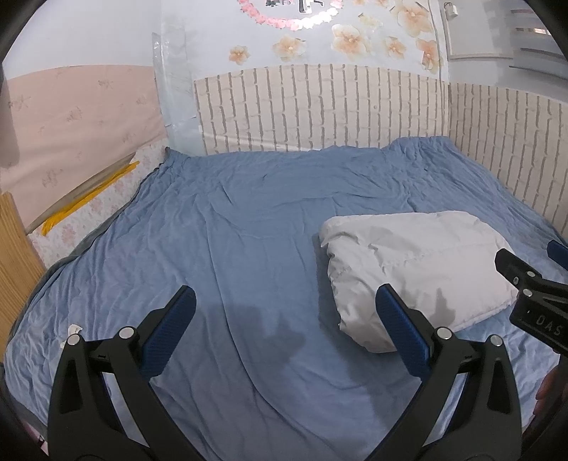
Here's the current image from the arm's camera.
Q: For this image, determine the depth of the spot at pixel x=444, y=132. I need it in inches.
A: 47.8 inches.
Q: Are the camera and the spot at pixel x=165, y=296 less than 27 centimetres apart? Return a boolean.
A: False
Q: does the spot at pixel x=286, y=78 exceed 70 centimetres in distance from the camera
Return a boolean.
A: True
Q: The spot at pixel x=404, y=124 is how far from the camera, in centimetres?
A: 126.5 centimetres.
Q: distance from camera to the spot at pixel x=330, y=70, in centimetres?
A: 114.5 centimetres.
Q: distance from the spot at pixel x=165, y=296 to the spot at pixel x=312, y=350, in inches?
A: 12.5 inches.
